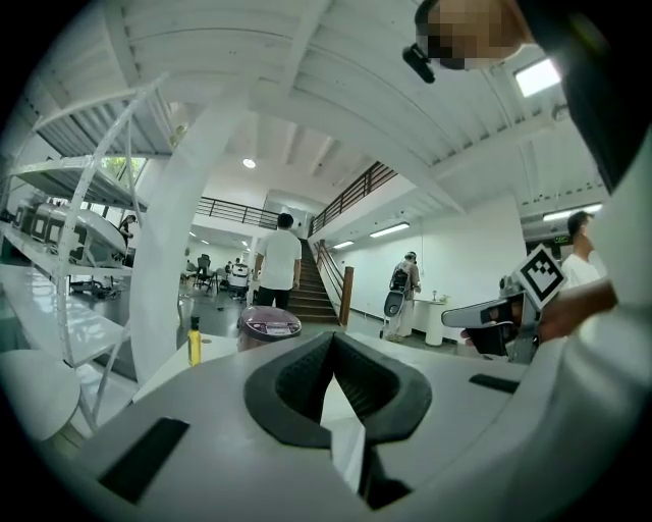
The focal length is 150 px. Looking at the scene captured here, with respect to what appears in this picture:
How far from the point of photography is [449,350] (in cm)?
186.2

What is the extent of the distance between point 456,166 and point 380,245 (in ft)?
9.960

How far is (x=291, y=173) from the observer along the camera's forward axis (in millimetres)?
7000

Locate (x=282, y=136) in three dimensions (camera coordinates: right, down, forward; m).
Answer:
(-1.841, -4.828, 4.942)

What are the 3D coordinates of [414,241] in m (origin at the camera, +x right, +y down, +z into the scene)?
(1.968, -0.415, 3.304)

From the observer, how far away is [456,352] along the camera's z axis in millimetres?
1773

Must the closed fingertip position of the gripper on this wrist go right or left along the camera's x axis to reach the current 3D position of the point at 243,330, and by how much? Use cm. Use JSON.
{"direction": "left", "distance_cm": 32.6}

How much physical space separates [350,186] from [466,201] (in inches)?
116.59

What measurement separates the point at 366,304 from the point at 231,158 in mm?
8406

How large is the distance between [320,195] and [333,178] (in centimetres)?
110.5

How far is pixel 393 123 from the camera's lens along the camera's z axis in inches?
49.85

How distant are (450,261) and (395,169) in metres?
1.986

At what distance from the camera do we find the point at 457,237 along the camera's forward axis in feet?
7.756

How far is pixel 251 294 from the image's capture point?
2.630 meters

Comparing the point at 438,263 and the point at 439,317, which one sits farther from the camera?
the point at 438,263

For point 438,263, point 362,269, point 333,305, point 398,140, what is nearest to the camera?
point 398,140

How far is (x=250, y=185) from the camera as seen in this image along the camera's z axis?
628.0 cm

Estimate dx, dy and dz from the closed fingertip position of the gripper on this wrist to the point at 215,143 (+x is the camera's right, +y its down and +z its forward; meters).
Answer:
(-0.822, -0.880, 0.677)

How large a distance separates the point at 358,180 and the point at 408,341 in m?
3.942

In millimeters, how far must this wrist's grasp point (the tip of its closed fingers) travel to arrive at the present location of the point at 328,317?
3298

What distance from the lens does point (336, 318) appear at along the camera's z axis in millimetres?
3228

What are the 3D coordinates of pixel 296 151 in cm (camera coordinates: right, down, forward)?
(-144.3, -476.0, 590.2)

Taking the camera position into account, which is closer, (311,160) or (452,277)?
(452,277)

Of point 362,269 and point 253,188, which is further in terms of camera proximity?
point 253,188

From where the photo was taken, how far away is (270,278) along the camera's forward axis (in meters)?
1.804

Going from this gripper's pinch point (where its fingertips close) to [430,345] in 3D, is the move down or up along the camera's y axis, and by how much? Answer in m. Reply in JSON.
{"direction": "down", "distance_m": 1.401}

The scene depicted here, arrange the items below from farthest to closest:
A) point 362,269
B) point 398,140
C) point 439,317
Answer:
point 362,269, point 439,317, point 398,140
